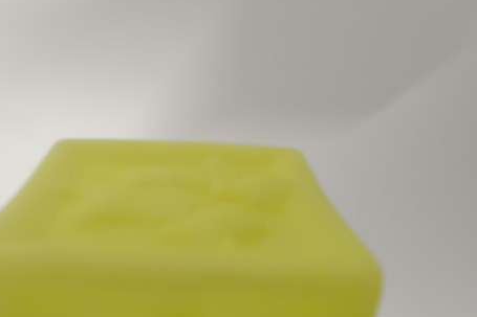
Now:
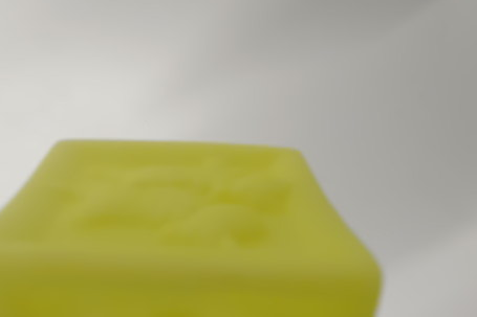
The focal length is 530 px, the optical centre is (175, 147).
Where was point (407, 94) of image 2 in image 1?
out of view
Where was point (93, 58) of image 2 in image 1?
[64, 83]
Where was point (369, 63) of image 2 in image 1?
[433, 90]
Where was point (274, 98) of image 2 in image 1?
[304, 136]
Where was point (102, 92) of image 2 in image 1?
[76, 128]
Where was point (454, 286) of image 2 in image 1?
out of view
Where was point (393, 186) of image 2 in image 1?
[460, 249]
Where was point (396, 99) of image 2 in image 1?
[468, 138]
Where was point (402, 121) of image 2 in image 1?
[474, 166]
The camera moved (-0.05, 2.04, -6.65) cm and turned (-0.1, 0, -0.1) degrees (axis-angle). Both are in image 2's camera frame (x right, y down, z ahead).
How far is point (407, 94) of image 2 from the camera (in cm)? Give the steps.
Same point in image 1: out of view, so can't triangulate
Estimated depth: about 26.9 cm
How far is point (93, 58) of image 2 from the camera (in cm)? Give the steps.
Same point in image 1: (64, 83)
Lens distortion: small
Without the rotation = (64, 83) rotated by (0.1, 0, 0.1) degrees = (64, 82)
Shift in x = 64 - 93 = -29 px
Pixels from centre = 64 - 175 = -111 px
Depth = (focal length * move right - pixels from centre * move ahead) / shift = (530 * (-0.05) - (-111) * (-6.65)) / (-29) = (-26.5 - 738.15) / (-29) = -764.65 / (-29) = 26.4 cm
